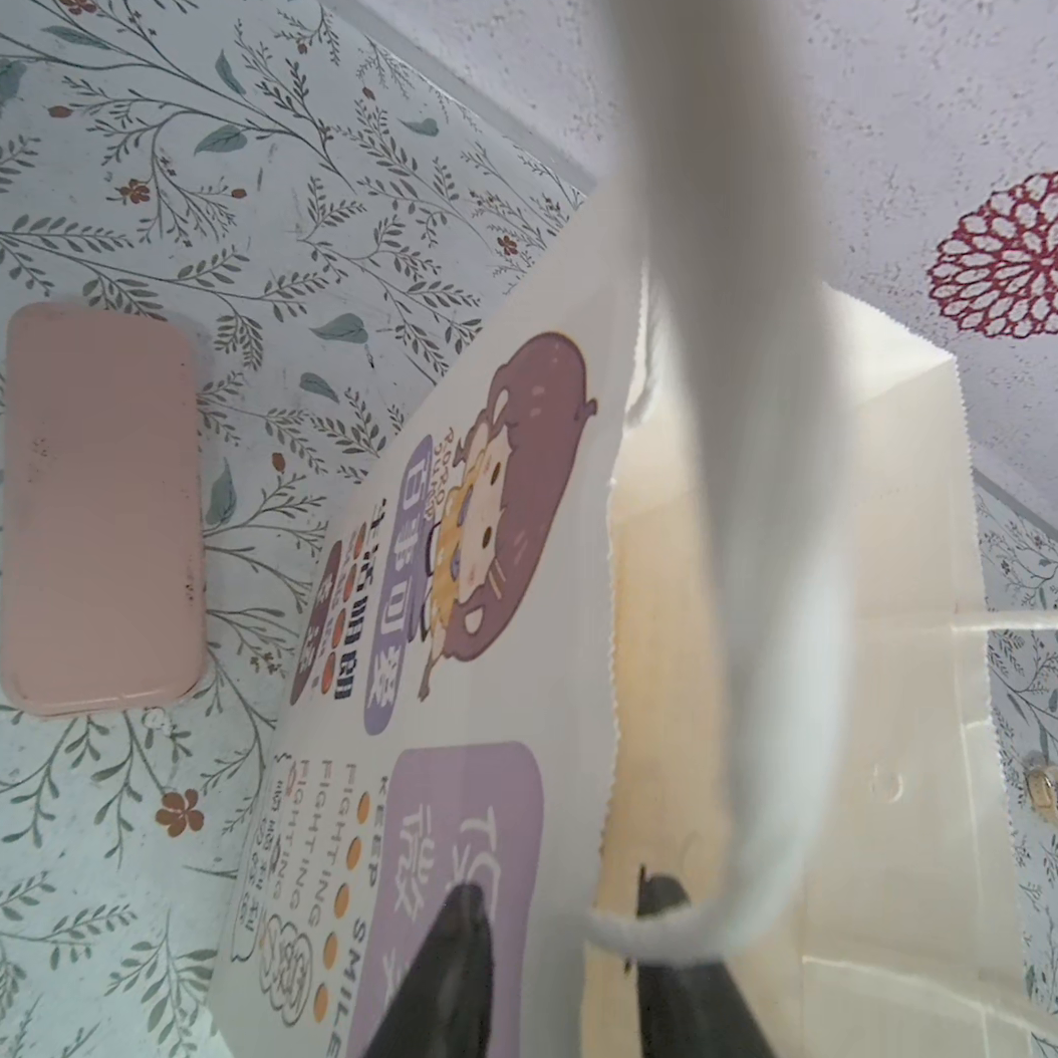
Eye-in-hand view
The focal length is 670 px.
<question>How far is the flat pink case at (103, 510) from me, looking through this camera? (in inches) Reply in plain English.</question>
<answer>Measured from the camera, the flat pink case at (103, 510) is 11.1 inches away.</answer>
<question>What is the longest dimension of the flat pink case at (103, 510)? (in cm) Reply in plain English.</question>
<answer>The span of the flat pink case at (103, 510) along its longest direction is 16.3 centimetres.</answer>
